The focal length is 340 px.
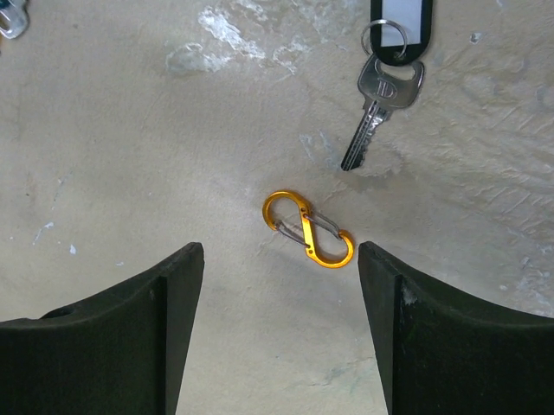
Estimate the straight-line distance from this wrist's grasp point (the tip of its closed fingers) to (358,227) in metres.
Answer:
0.042

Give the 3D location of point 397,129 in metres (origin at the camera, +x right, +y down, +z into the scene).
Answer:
(0.049, -0.035, 0.145)

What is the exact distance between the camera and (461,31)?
12.6 centimetres

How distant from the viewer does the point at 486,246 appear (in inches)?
6.01

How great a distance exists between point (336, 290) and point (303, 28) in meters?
0.128

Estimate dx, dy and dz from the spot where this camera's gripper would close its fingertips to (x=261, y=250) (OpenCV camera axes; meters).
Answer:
(-0.010, 0.005, 0.036)

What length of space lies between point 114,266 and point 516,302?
229mm

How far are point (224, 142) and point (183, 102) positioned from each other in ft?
0.092

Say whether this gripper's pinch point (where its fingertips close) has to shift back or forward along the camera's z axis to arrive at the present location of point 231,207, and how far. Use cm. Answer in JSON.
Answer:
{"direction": "forward", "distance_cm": 3.1}

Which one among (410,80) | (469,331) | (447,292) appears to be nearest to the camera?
(469,331)

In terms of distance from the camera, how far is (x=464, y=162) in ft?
0.468

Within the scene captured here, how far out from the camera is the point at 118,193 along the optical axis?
19.8 centimetres

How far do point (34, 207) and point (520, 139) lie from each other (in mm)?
274

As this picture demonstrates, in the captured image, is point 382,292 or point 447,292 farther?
point 382,292

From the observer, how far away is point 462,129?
13.8cm

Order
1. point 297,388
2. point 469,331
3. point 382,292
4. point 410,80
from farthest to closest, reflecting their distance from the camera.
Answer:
point 297,388, point 410,80, point 382,292, point 469,331

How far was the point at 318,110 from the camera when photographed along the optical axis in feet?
0.495

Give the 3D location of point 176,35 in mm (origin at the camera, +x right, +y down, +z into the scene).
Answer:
(-49, -81, 155)

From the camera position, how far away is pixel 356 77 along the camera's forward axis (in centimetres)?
14.2

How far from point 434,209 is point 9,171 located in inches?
9.97

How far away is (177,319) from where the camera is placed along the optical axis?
112mm

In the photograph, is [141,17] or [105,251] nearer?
[141,17]

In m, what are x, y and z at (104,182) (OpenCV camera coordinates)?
(-0.105, -0.017, 0.198)

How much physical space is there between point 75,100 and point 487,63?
0.198 meters

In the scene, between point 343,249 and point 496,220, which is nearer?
point 496,220

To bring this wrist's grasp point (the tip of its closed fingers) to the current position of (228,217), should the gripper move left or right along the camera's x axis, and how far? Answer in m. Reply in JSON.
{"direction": "left", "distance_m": 0.028}

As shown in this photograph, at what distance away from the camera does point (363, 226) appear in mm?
165
